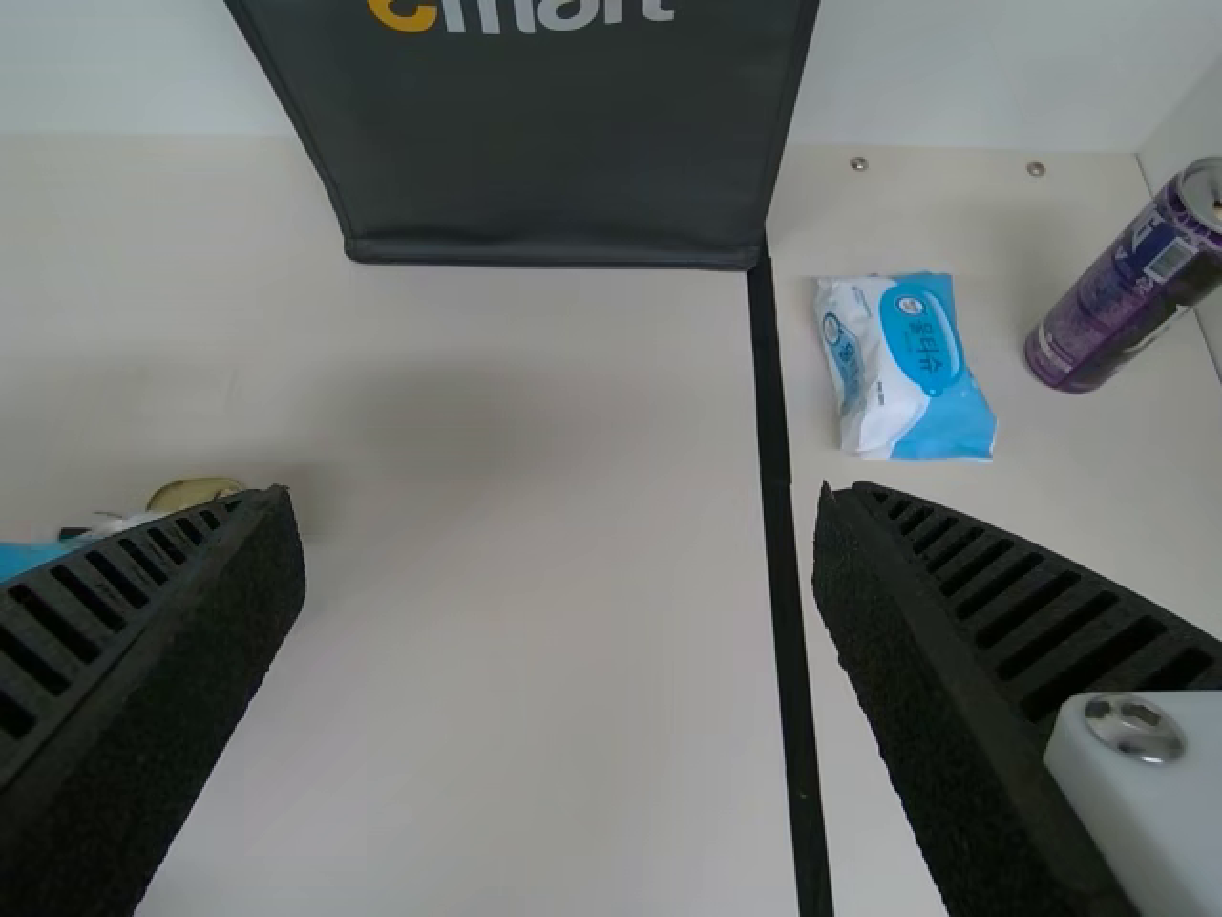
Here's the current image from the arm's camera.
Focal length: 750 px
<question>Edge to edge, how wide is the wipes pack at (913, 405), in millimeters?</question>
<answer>It's about 78 mm across.</answer>
